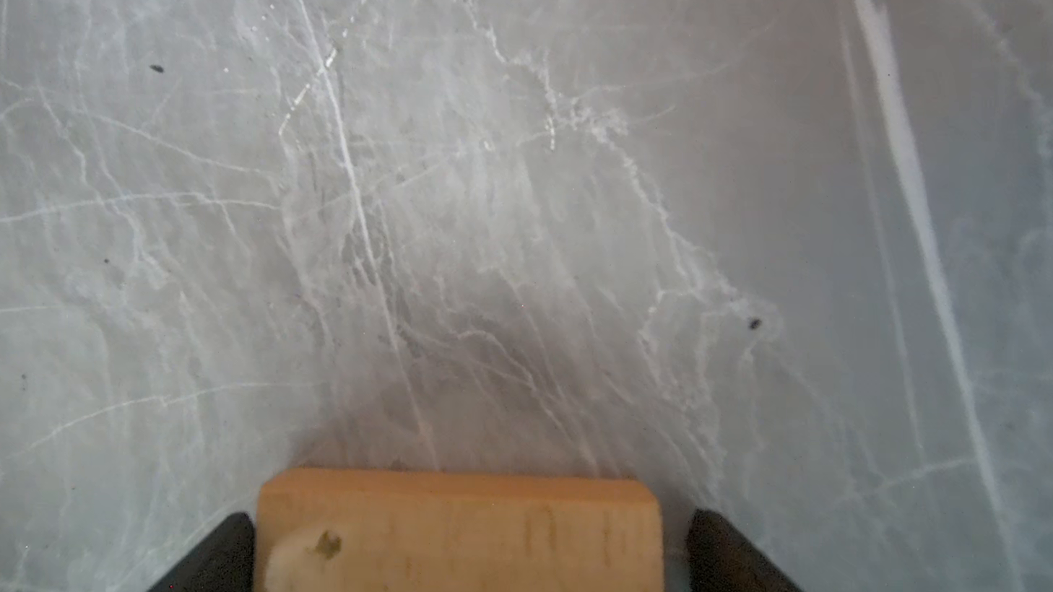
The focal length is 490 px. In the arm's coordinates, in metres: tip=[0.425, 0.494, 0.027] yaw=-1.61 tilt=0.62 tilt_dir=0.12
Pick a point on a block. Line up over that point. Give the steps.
Block: pixel (458, 565)
Where the gripper would land: (465, 539)
Gap right in the picture ≈ -0.001 m
Gap up in the picture ≈ -0.003 m
Picture right, in the arm's axes = (cos(yaw), sin(yaw)) = (cos(-1.61), sin(-1.61)) = (-0.039, -0.999)
Picture up, in the arm's axes = (-sin(yaw), cos(yaw)) = (0.999, -0.039)
Move = gap right · picture right + gap up · picture up = -0.001 · (-0.039, -0.999) + (-0.003) · (0.999, -0.039) = (-0.003, 0.001) m
New position = tip + move = (0.425, 0.494) + (-0.003, 0.001) = (0.422, 0.495) m
Length of the move = √((-0.003)² + 0.001²) = 0.003 m
Lined up before the move (within 0.02 m)? 0.003 < 0.02, so yes
